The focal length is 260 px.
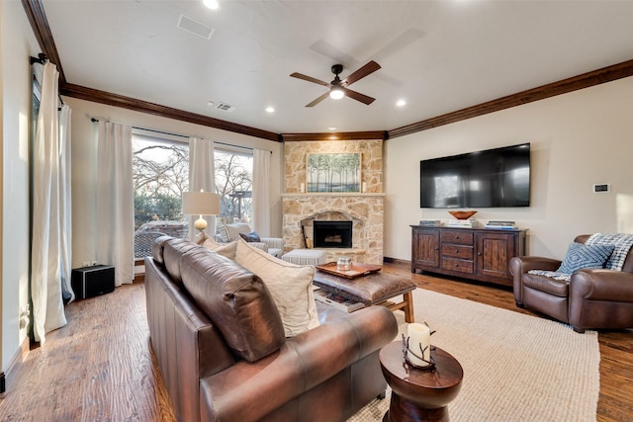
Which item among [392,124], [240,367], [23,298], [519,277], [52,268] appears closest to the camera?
[240,367]

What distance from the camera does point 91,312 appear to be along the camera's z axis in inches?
112

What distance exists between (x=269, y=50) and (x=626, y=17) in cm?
326

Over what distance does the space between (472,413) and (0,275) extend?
294cm

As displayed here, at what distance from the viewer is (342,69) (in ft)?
10.1

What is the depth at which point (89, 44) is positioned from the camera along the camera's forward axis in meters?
2.63

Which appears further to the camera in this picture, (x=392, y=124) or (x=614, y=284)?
(x=392, y=124)

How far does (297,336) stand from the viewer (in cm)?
117

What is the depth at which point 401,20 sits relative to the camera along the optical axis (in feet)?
7.48

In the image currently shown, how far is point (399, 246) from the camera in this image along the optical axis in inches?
217

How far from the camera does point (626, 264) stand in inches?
98.6

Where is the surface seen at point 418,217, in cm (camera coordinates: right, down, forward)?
(205, 14, 517)

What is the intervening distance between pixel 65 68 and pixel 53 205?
1810mm

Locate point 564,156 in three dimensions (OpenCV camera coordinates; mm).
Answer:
(3385, -743, 3529)

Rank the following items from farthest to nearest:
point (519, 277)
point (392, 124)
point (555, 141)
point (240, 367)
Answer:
point (392, 124) > point (555, 141) > point (519, 277) > point (240, 367)

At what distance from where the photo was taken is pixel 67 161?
3166mm

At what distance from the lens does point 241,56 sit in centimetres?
281

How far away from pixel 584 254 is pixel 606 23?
7.26ft

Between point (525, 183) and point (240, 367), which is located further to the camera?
point (525, 183)

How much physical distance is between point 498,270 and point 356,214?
2661mm

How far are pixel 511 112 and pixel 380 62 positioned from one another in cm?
251

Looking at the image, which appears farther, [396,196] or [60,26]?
[396,196]

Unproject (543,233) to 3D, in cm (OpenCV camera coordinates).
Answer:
(325, 33, 369)
